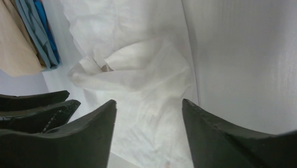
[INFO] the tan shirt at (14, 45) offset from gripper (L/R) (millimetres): left 327
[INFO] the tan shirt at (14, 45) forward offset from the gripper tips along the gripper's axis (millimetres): 219
